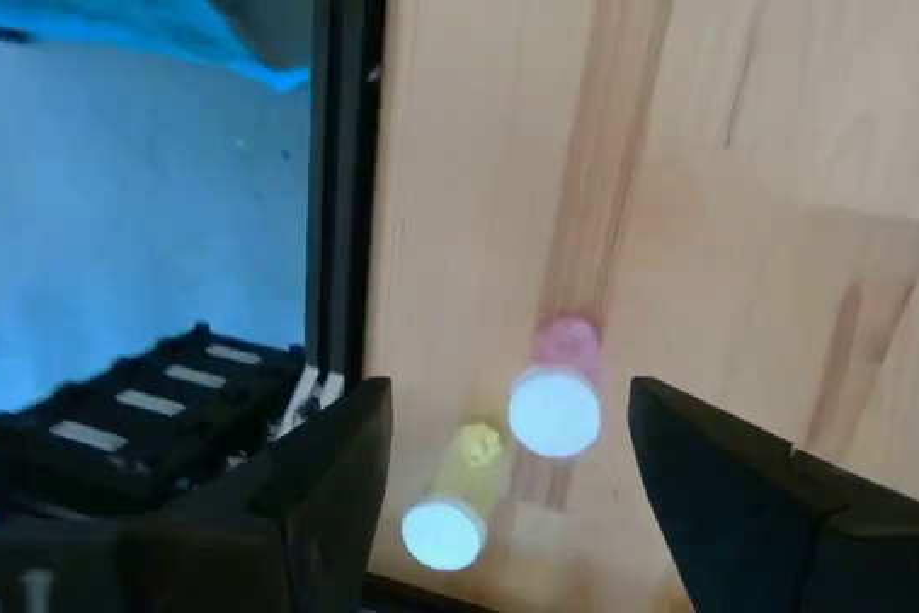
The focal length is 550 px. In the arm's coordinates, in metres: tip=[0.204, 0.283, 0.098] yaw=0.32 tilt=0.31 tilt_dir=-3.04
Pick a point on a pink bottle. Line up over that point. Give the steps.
Pink bottle: pixel (557, 401)
Where the gripper would land: (584, 275)
Error right in the picture ~ 0.002 m
Error up in the picture ~ -0.020 m
Picture right, in the arm's axes = (cos(yaw), sin(yaw)) = (cos(0.32), sin(0.32)) = (0.949, 0.315)
Picture up, in the arm's axes = (-sin(yaw), cos(yaw)) = (-0.315, 0.949)
Move = error right * picture right + error up * picture up = 0.002 * (0.949, 0.315) + (-0.020) * (-0.315, 0.949) = (0.008, -0.018) m
Target = tip + move = (0.204, 0.283) + (0.008, -0.018) = (0.212, 0.265) m
Distance to move = sqrt(0.008**2 + (-0.018)**2) = 0.01970 m
Already lined up (within 0.02 m)? 0.01970 < 0.02, so yes
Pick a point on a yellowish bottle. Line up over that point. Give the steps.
Yellowish bottle: pixel (446, 513)
Where the gripper would land: (584, 275)
Error right in the picture ~ -0.030 m
Error up in the picture ~ -0.061 m
Picture right, in the arm's axes = (cos(yaw), sin(yaw)) = (cos(0.32), sin(0.32)) = (0.949, 0.315)
Picture up, in the arm's axes = (-sin(yaw), cos(yaw)) = (-0.315, 0.949)
Move = error right * picture right + error up * picture up = -0.030 * (0.949, 0.315) + (-0.061) * (-0.315, 0.949) = (-0.009, -0.067) m
Target = tip + move = (0.204, 0.283) + (-0.009, -0.067) = (0.195, 0.216) m
Distance to move = sqrt((-0.009)**2 + (-0.067)**2) = 0.068 m
Already lined up (within 0.02 m)? 0.068 >= 0.02, so no
